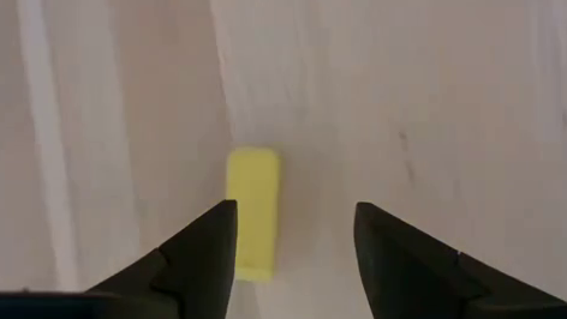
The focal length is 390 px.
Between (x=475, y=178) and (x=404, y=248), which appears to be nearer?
(x=404, y=248)

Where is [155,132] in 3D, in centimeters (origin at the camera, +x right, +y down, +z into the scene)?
(-5.9, -1.2, 17.6)

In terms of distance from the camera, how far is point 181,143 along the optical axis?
17.5 cm

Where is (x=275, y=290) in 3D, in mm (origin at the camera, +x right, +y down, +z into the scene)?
(-4, 58, 173)

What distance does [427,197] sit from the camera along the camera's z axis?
16.9 centimetres

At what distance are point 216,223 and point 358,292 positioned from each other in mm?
105

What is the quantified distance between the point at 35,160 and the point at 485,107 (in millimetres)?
206

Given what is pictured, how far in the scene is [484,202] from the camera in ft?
0.550

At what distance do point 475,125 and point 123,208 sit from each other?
0.160 m

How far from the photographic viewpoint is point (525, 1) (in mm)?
165

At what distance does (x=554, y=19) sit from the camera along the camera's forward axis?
6.49 inches

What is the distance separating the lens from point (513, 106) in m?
0.166

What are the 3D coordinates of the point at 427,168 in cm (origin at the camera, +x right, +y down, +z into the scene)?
(6.0, 0.4, 16.9)

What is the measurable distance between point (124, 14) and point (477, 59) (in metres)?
0.158

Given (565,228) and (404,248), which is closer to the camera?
(404,248)

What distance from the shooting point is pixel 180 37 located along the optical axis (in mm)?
174

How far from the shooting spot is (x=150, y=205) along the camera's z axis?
0.176m

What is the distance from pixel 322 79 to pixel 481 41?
0.068m

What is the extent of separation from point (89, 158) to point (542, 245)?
0.661 ft

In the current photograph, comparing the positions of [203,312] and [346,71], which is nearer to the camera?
[203,312]

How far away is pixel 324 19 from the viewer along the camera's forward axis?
0.559 ft
